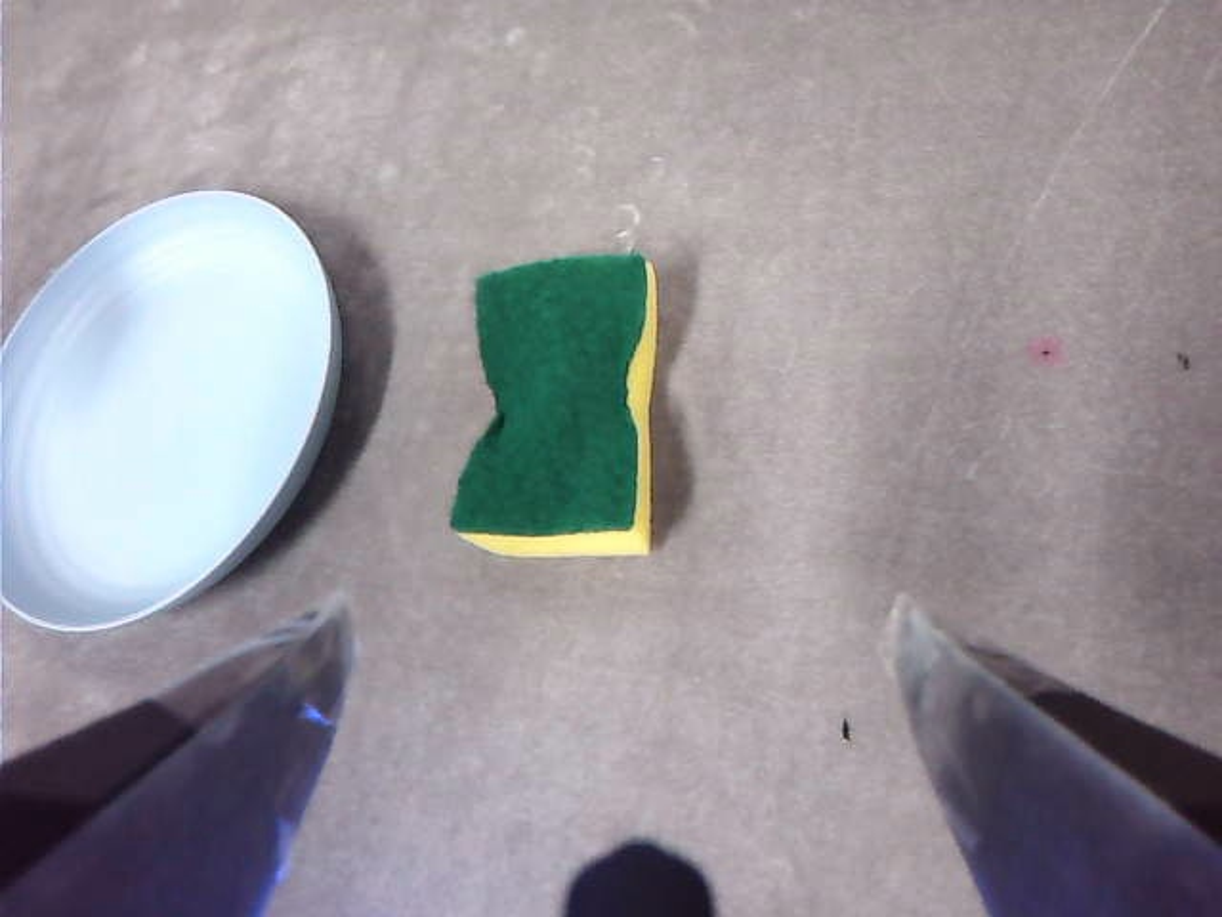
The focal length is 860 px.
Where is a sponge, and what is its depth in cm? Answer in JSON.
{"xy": [558, 405], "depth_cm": 28.6}
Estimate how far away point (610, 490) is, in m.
0.273
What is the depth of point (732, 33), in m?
0.351
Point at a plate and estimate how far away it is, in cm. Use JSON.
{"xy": [163, 402], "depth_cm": 39.0}
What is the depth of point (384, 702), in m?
0.313
